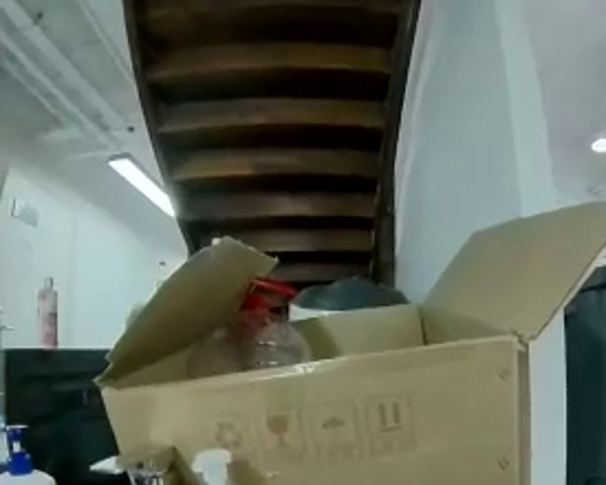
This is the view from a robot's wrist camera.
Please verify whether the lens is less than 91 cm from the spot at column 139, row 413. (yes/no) Yes.
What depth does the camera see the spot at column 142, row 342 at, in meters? About 0.43 m.
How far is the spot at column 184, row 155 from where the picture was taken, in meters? About 2.07 m.
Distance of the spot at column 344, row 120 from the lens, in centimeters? About 177 cm.
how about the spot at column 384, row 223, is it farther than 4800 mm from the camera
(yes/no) No.
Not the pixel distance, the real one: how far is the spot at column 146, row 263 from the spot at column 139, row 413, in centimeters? About 366 cm.
